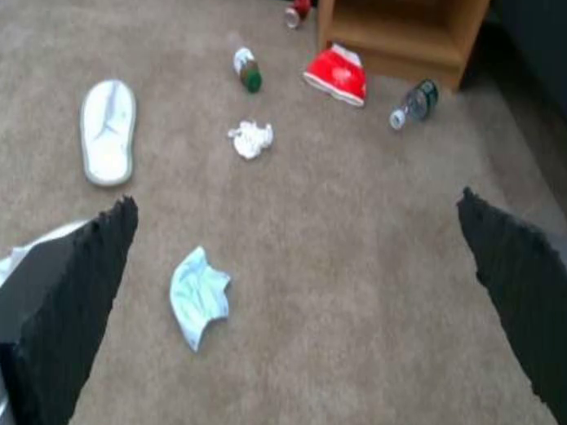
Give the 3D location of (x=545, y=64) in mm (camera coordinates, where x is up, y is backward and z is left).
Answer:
(229, -833, -537)

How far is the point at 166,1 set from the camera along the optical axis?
1.197 metres

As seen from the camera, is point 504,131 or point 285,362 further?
point 504,131

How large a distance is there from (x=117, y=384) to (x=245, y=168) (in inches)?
15.88

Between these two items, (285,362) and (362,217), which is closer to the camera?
(285,362)

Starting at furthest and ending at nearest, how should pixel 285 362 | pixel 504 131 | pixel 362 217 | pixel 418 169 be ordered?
pixel 504 131
pixel 418 169
pixel 362 217
pixel 285 362

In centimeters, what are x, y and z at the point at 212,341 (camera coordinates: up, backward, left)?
(-14.3, -58.4, 10.6)

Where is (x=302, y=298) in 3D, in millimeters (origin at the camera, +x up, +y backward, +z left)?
(-105, -653, -30)

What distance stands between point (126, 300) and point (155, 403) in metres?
0.141

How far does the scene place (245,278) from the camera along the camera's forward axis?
0.658 m

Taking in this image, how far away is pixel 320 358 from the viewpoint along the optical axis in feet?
1.959

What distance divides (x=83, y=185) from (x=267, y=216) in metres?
0.344

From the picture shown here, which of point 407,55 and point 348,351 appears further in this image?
point 407,55

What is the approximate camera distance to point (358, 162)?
2.889 ft

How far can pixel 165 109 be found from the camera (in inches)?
34.80

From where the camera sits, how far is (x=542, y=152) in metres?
1.009

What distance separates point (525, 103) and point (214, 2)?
3.101 feet

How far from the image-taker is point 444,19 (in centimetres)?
122.8

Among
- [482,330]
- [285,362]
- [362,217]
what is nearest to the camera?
[285,362]

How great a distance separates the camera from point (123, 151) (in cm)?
75.7

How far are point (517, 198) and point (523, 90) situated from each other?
42.7 cm

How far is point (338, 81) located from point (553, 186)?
20.92 inches

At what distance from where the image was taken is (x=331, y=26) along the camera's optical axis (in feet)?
3.579
